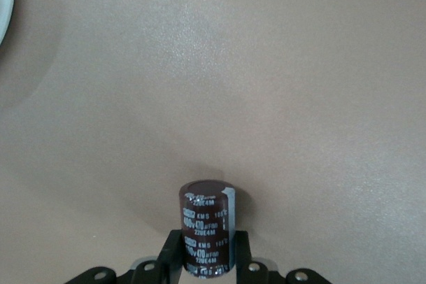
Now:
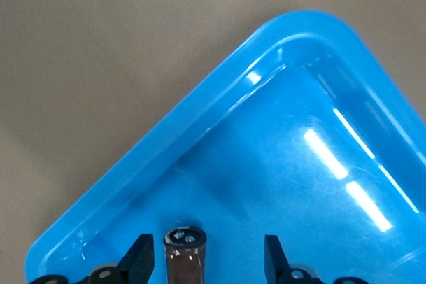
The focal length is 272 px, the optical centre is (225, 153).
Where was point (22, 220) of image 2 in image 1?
out of view
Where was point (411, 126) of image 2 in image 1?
out of view
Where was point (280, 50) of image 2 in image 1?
out of view
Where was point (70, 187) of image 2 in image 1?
out of view
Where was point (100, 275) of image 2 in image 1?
on the gripper
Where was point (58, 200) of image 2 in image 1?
out of view
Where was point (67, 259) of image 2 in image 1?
out of view
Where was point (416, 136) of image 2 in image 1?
out of view
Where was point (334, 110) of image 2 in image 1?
out of view
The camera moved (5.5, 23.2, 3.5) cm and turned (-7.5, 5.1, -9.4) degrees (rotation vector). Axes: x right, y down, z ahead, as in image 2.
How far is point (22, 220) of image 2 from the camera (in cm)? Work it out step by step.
Same point in image 1: out of view, so can't triangulate
Depth by eye ≈ 20.5 cm
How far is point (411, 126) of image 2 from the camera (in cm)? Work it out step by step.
Same point in image 1: out of view, so can't triangulate
Depth by eye ≈ 14.6 cm
